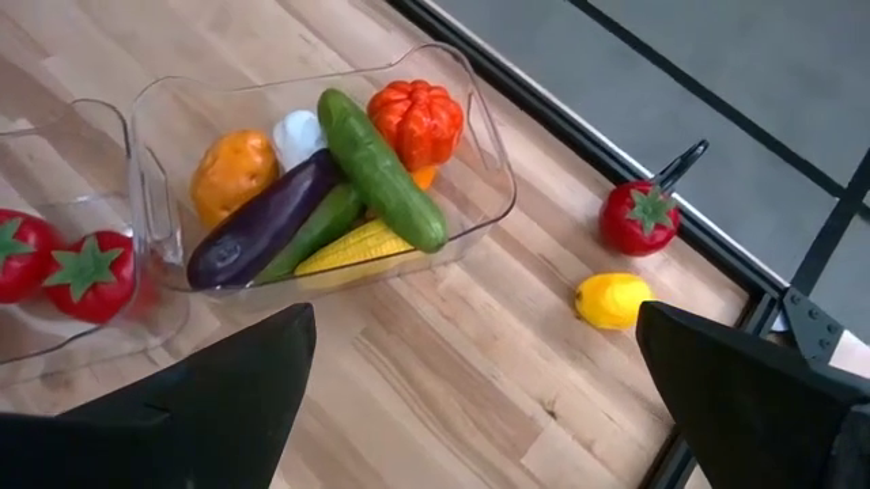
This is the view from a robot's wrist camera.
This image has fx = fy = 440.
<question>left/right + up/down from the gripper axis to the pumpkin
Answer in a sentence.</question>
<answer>Move the gripper 1.3 in to the left and 1.0 in up.</answer>
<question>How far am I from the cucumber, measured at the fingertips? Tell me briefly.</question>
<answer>About 9.0 in from the cucumber.</answer>
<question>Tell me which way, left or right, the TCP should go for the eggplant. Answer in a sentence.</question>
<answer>Pretty sure it's left.</answer>
